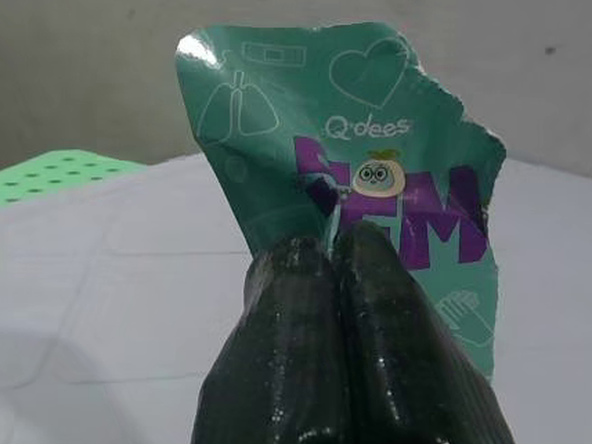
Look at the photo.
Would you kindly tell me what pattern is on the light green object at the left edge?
It has rows of small dark spots that look like holes.

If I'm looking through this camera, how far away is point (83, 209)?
363 millimetres

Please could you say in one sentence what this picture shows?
It shows a dark two-fingered gripper at a torn green piece of printed material, above a white surface.

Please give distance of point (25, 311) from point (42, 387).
54 millimetres

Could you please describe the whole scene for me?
Two dark gripper fingers reach up from the bottom of the view and meet at a torn piece of green printed paper or wrapper. Behind it is a white surface with faint lines, with a plain greyish wall at the back. Part of a light green object with dark spots or holes shows at the left.

